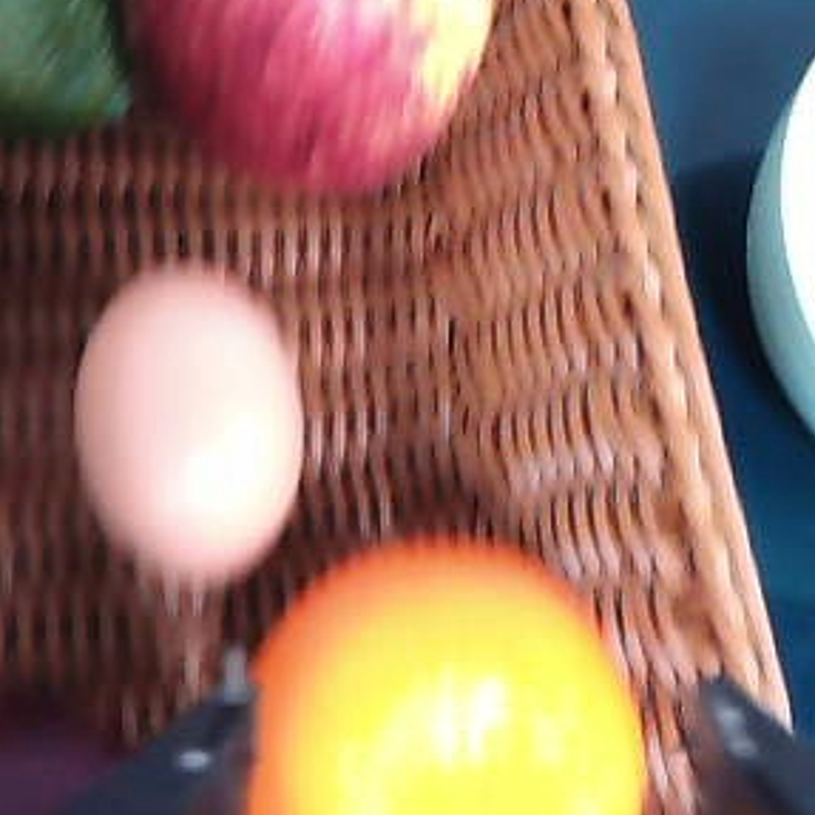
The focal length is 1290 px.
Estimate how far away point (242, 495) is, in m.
0.244
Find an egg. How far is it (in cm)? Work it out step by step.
Location: (188, 427)
Opposite edges: (188, 268), (188, 583)
Span in pixels = 583 - 268 = 315 px
Real span: about 6.1 cm
Distance from the camera = focal length * real span / span in pixels = 1290 * 6.1 / 315 = 25.0 cm
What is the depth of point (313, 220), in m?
0.300
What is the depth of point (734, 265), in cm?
34.6
